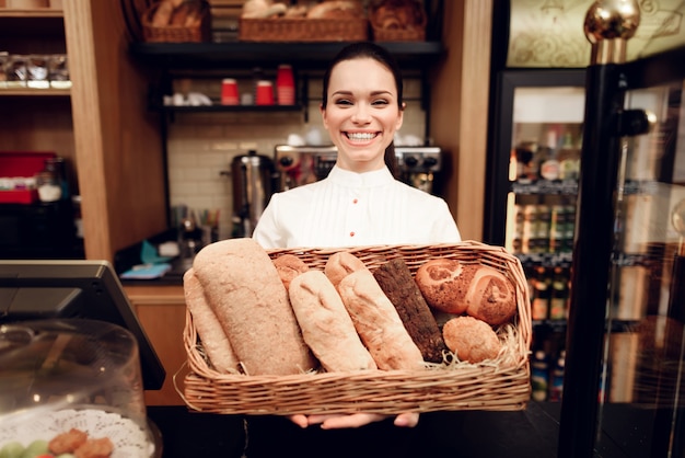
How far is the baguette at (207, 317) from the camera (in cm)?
89.3
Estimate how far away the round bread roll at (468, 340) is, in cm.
86.7
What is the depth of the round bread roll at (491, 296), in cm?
91.9
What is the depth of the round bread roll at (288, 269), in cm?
100.0
